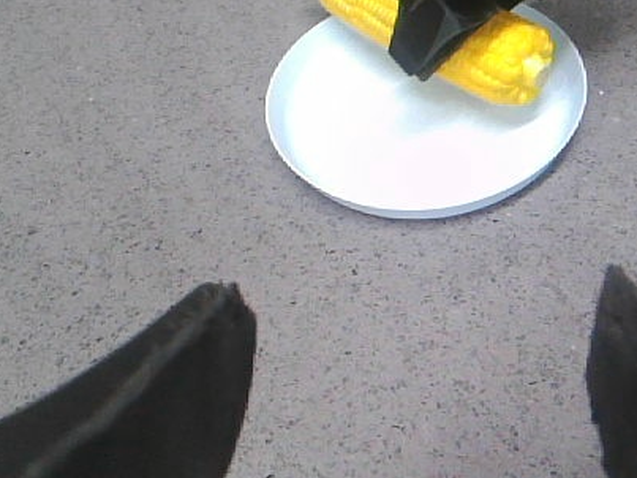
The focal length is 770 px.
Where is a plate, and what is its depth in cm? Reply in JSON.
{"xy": [394, 144], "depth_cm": 43.5}
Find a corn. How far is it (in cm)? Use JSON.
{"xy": [500, 64], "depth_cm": 39.8}
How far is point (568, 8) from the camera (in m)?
0.510
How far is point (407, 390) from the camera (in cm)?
34.2
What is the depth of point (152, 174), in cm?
44.5
